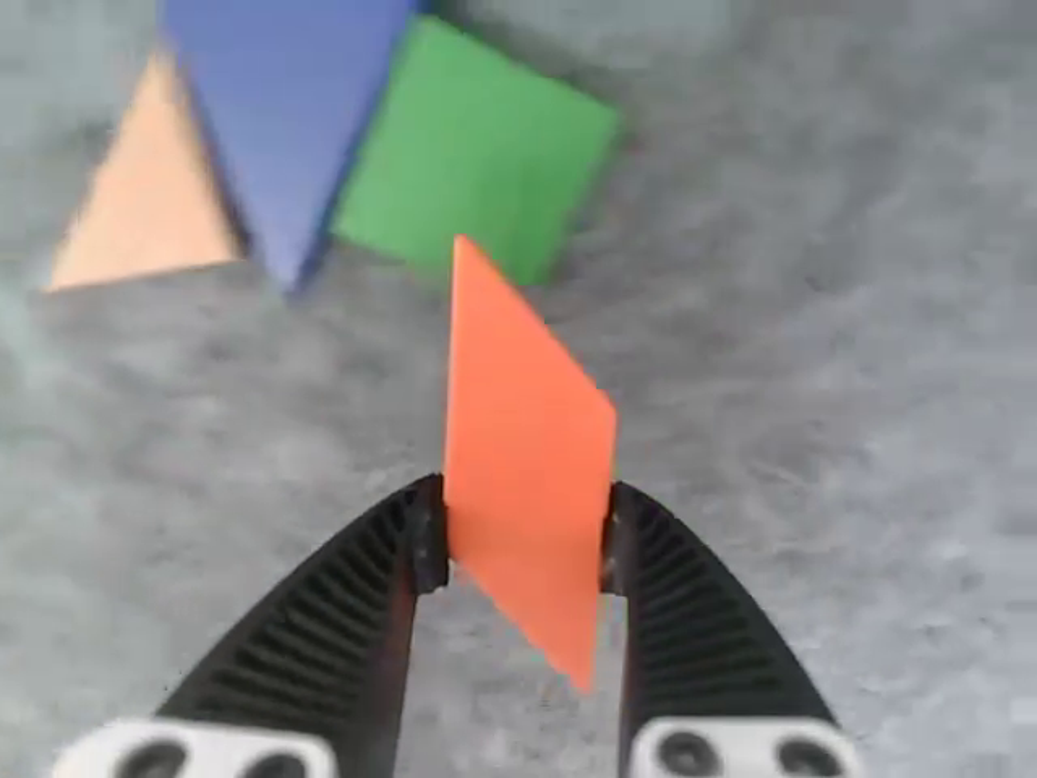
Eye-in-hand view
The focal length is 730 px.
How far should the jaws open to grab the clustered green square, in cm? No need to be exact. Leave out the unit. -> 4
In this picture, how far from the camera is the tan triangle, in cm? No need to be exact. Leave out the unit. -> 13
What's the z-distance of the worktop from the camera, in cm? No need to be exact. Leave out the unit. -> 14
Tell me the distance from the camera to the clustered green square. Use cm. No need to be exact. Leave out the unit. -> 12
